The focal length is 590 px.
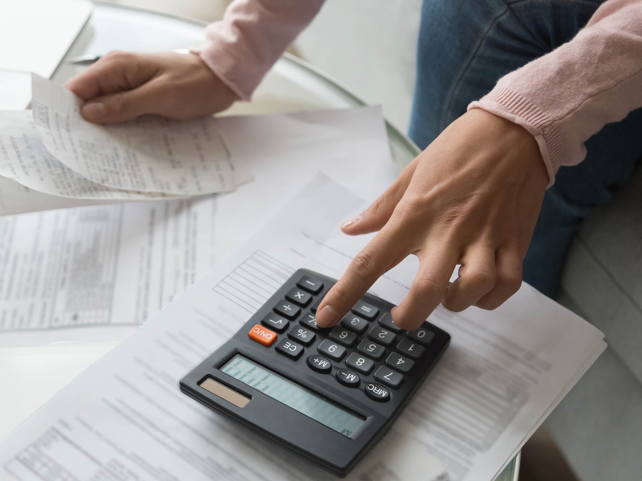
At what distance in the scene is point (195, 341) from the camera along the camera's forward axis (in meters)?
0.41

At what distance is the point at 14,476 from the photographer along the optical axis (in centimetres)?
34

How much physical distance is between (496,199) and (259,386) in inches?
8.2

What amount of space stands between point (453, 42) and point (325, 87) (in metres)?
0.15

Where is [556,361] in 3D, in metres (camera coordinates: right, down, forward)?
(0.16, 0.08, 0.41)

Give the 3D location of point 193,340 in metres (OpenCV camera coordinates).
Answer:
(-0.09, 0.07, 0.41)

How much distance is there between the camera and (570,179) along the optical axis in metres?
0.59

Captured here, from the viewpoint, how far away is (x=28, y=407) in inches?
15.0

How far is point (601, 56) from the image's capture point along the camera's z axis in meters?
0.44

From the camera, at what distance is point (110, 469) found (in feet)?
1.12

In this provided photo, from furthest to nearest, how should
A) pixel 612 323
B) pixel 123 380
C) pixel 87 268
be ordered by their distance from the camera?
pixel 612 323 > pixel 87 268 > pixel 123 380

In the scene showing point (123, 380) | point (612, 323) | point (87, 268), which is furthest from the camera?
point (612, 323)

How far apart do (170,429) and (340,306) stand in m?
0.13

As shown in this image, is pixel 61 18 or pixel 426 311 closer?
pixel 426 311

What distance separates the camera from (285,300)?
0.42 meters

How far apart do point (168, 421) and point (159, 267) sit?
0.15m

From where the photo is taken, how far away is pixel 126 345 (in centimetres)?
40

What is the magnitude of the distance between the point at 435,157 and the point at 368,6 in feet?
2.24

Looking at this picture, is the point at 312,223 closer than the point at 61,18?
Yes

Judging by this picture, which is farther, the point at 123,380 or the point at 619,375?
the point at 619,375

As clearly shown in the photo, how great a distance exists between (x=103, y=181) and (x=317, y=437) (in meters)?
0.29

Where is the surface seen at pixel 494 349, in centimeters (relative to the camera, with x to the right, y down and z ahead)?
(12, 8, 41)

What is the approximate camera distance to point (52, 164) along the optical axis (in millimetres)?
497
